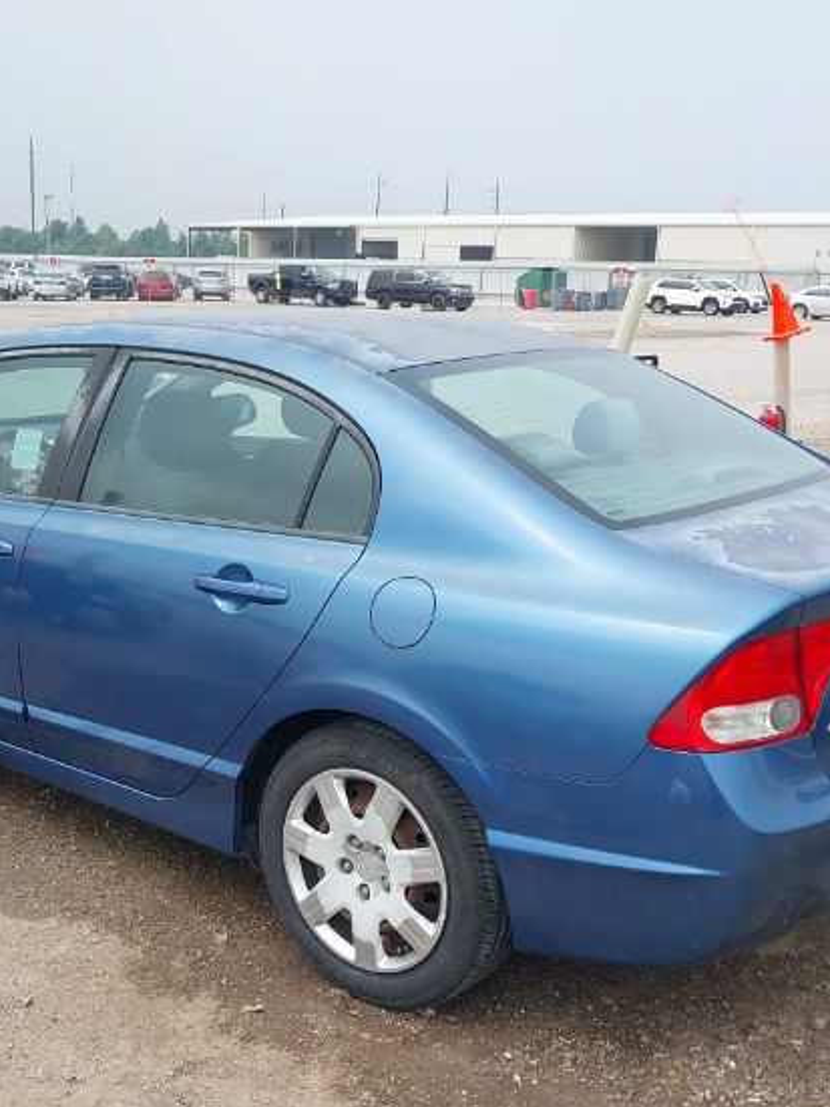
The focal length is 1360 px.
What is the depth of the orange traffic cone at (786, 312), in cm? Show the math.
Edge pixels: (773, 281), (773, 343)
Physical size ≈ 33.3 cm
Size in the image = 343 − 281 = 62 px
Depth = focal length × physical size ÷ size in the image = 1360 × 33.3 ÷ 62 = 730.5 cm
